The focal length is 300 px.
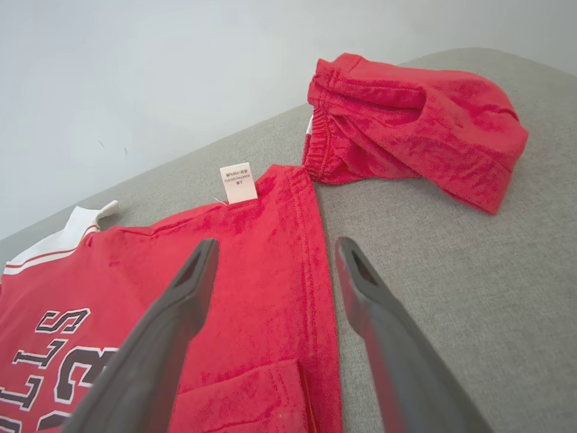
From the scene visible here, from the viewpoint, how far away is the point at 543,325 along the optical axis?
12.5 cm

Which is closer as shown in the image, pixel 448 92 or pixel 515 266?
pixel 515 266

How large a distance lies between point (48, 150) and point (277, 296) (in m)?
0.64

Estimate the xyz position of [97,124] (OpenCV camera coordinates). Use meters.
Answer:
(-0.358, -0.173, 0.563)

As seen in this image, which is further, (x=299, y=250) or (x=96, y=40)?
(x=96, y=40)

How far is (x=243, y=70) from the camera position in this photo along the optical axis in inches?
20.59

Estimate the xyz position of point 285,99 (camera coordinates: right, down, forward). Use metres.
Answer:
(-0.006, -0.209, 0.551)

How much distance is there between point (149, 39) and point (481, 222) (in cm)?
54.6

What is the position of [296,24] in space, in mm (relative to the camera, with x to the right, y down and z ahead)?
(13, -302, 489)

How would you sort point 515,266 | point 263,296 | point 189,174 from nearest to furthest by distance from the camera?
point 515,266
point 263,296
point 189,174

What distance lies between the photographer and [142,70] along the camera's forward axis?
1.697 ft

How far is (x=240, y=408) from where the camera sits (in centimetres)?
14.8

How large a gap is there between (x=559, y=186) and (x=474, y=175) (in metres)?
0.05

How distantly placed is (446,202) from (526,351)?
97mm

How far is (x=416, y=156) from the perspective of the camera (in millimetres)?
184

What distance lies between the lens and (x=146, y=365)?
0.198ft

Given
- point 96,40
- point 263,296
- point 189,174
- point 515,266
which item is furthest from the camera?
point 96,40

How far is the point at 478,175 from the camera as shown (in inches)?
6.60

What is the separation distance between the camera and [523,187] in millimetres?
181

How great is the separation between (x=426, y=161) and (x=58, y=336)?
0.31 m

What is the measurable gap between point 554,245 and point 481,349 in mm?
69

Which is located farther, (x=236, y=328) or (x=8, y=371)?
(x=8, y=371)

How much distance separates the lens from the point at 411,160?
188 millimetres
